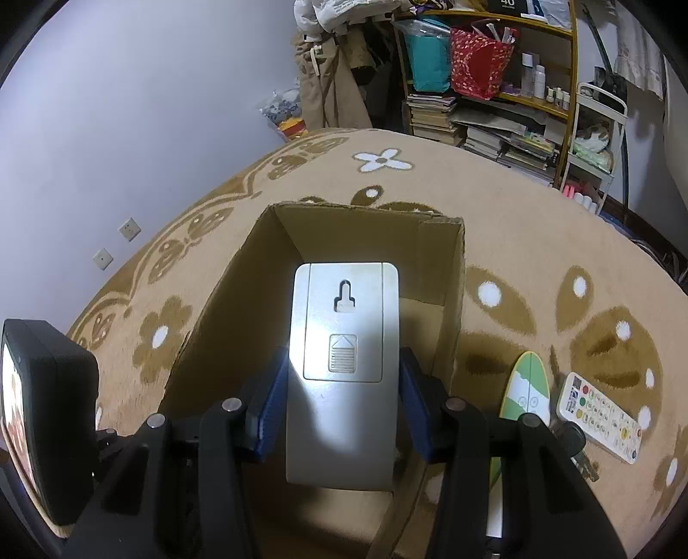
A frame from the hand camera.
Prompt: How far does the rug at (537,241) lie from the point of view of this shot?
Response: 251 millimeters.

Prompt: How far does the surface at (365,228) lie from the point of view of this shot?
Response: 177 millimeters.

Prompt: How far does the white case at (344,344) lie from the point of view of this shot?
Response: 112 millimeters.

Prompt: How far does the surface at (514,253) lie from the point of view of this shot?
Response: 248 millimeters.

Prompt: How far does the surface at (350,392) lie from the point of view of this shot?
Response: 106 millimeters.

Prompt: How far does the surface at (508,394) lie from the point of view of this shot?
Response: 169 millimeters.

